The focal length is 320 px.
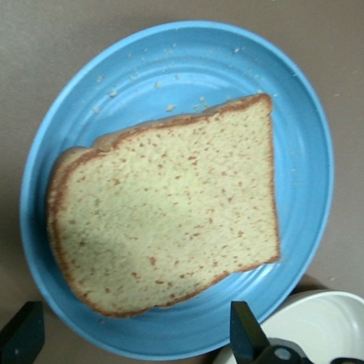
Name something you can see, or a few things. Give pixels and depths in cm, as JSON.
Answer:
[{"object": "blue plate", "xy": [179, 54], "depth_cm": 17.7}]

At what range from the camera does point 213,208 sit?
19.7 cm

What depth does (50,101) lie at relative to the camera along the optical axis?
163 millimetres

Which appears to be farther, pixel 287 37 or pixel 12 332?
pixel 287 37

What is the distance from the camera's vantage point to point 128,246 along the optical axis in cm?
17.7

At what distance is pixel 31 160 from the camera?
0.467ft

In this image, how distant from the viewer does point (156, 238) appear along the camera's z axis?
0.605ft

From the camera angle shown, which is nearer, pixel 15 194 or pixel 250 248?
pixel 15 194

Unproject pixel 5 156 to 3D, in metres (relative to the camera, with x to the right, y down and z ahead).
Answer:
(-0.092, -0.013, 0.158)

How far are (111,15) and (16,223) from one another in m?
0.124

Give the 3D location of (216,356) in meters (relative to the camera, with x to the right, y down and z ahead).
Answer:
(0.027, 0.138, 0.248)

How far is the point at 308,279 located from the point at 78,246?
0.208 meters

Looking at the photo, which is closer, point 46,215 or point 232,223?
point 46,215

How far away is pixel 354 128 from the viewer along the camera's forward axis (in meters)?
0.266

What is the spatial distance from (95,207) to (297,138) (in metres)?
0.146

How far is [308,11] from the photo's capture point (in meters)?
0.224

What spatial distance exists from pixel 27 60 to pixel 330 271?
0.286 metres

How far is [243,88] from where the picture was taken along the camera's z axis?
205 millimetres
